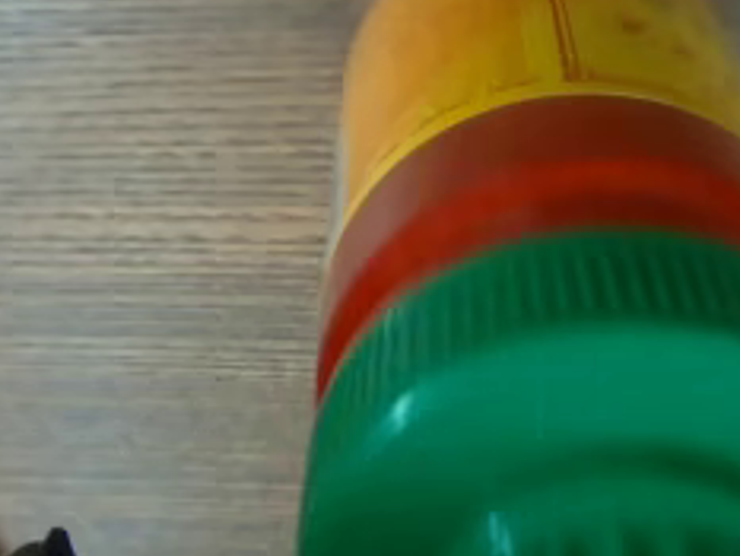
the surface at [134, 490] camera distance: 255 mm.
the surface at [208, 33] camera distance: 204 mm.
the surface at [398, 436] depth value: 71 mm.
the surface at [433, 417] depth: 70 mm.
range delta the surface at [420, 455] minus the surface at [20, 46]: -137 mm.
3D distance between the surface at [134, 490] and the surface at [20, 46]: 110 mm.
